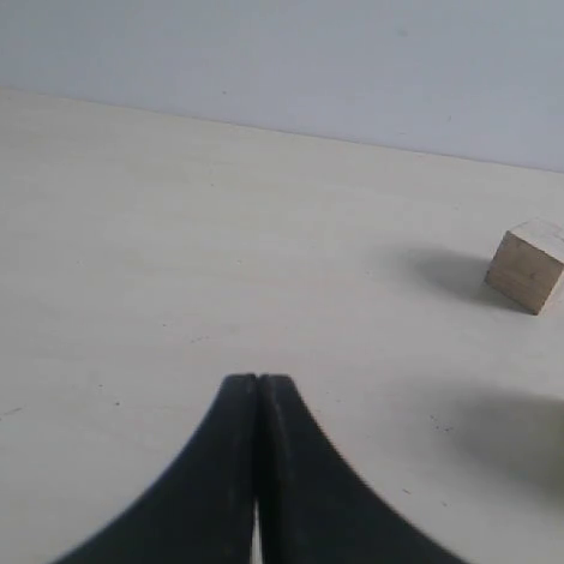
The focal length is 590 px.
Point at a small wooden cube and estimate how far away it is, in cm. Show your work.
Pixel: (538, 264)
Edge pixels: (515, 301), (559, 227)
Span in the image = √((559 − 515)² + (301 − 227)²) = 86 px
Physical span ≈ 6.7 cm
Depth = focal length × physical span ÷ span in the image = 590 × 6.7 ÷ 86 = 46.0 cm
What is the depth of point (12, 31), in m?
0.61
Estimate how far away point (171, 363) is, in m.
0.36
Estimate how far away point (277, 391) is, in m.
0.11
